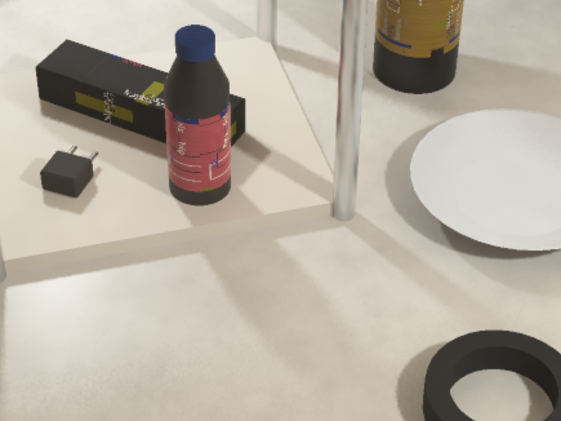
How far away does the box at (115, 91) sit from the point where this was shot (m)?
Roughly 1.20m.
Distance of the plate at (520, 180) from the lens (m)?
Roughly 1.19m.
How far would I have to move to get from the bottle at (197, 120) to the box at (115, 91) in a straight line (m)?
Roughly 0.14m.
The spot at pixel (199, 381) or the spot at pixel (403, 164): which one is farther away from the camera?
The spot at pixel (403, 164).
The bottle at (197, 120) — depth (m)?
Roughly 1.09m.
